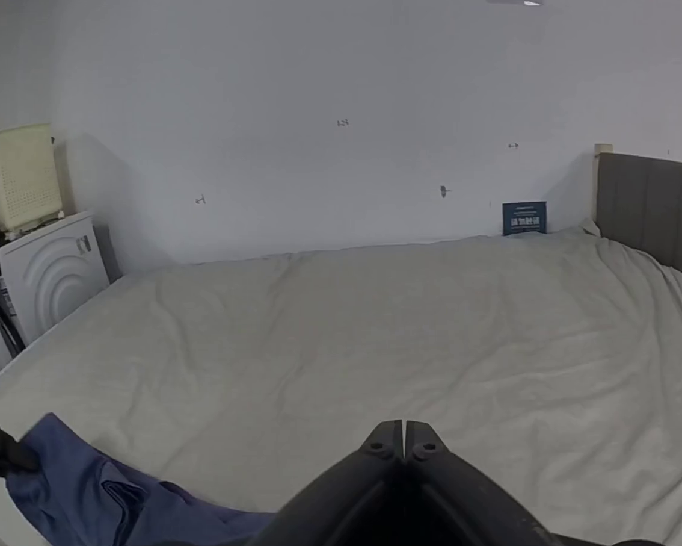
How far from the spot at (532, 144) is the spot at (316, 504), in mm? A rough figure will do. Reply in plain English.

A string stretched from the spot at (316, 504) to the spot at (532, 144) would measure 1305 mm.

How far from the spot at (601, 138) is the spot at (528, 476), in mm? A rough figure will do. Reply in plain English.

A string stretched from the spot at (528, 476) to the spot at (601, 138) would measure 1270 mm.

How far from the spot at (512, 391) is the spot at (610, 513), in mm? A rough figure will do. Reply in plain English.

A string stretched from the spot at (610, 513) to the spot at (512, 391) would measure 230 mm.

